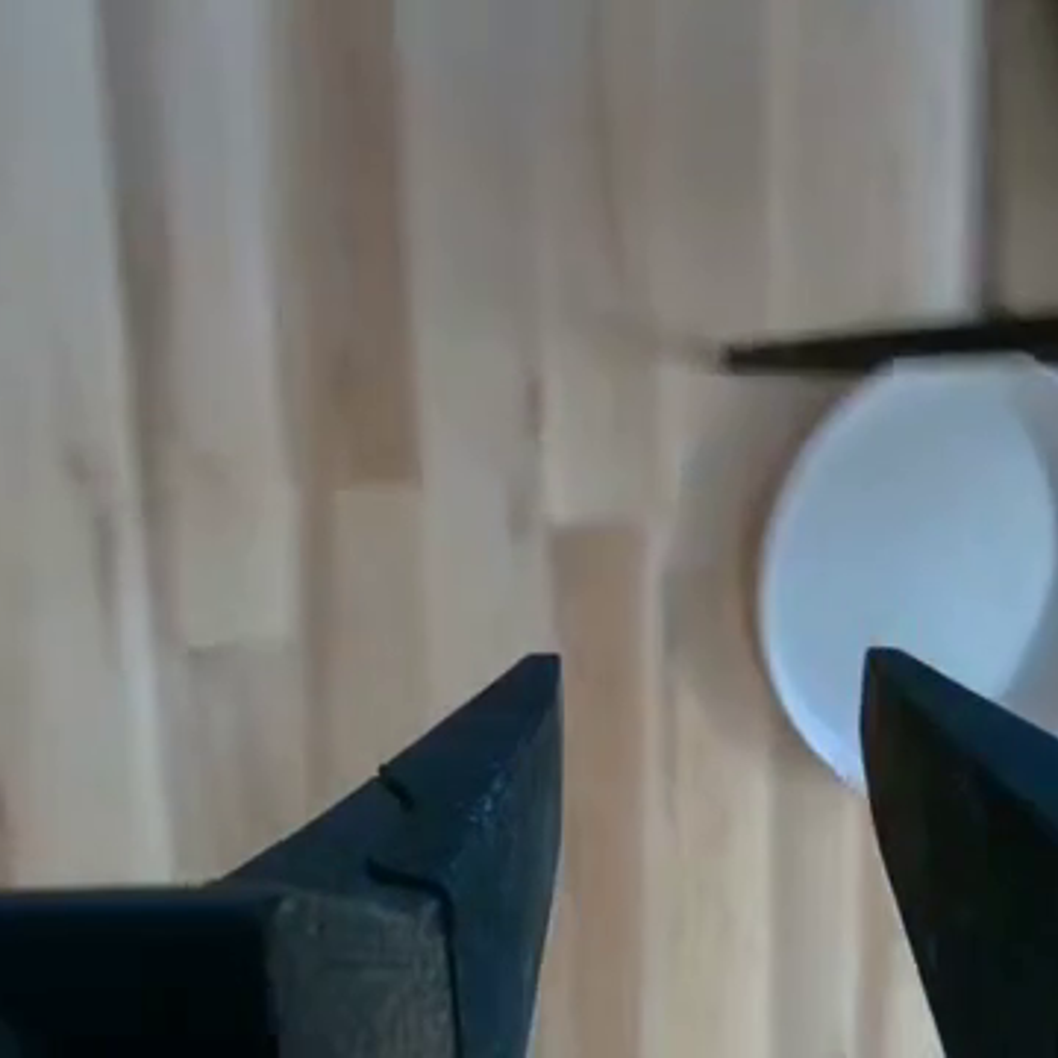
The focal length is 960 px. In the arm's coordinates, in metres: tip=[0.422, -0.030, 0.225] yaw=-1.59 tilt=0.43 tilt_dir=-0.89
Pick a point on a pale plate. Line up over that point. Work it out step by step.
Pale plate: pixel (947, 565)
Going straight down, the gripper lands at: (435, 528)
Offset right in the picture: about 0.218 m
Offset up in the picture: about -0.023 m
Picture right, in the arm's axes = (cos(yaw), sin(yaw)) = (cos(-1.59), sin(-1.59)) = (-0.019, -1.000)
Picture up, in the arm's axes = (-sin(yaw), cos(yaw)) = (1.000, -0.019)
Move = offset right * picture right + offset up * picture up = 0.218 * (-0.019, -1.000) + (-0.023) * (1.000, -0.019) = (-0.027, -0.218) m
New position = tip + move = (0.422, -0.030) + (-0.027, -0.218) = (0.395, -0.248) m
Length of the move = sqrt((-0.027)^2 + (-0.218)^2) = 0.220 m
Lined up already (within 0.02 m)? 0.220 >= 0.02, so no
